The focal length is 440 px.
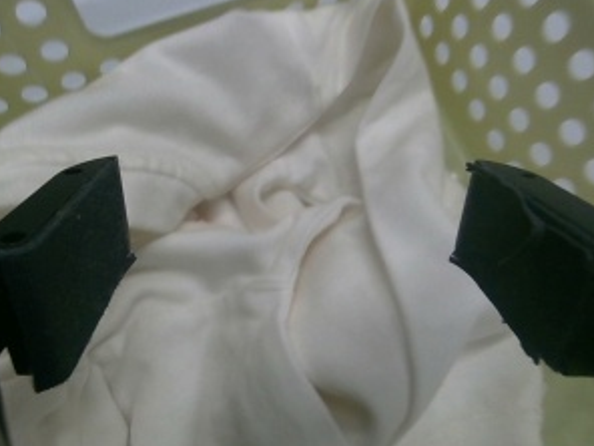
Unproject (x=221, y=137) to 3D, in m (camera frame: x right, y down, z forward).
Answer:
(-0.028, -0.031, 0.159)

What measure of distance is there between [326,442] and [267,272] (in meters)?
0.056

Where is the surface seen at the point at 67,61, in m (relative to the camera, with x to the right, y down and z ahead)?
(-0.082, -0.058, 0.150)

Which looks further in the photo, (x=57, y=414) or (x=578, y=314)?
(x=57, y=414)

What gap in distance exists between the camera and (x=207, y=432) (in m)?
0.139

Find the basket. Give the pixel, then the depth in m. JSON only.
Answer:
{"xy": [562, 95], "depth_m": 0.148}

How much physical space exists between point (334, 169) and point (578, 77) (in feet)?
0.288

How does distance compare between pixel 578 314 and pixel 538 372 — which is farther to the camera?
pixel 538 372

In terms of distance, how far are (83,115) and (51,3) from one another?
3.5 cm

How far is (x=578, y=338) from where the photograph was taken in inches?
2.96

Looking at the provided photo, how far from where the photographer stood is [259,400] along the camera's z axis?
125 millimetres

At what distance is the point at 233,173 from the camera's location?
0.545ft

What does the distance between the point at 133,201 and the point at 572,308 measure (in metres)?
0.125

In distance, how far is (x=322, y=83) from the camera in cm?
17.2

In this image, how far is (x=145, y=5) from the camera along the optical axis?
145mm

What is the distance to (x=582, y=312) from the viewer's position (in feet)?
0.241

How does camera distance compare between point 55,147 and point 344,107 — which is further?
point 344,107

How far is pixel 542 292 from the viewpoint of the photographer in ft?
0.263
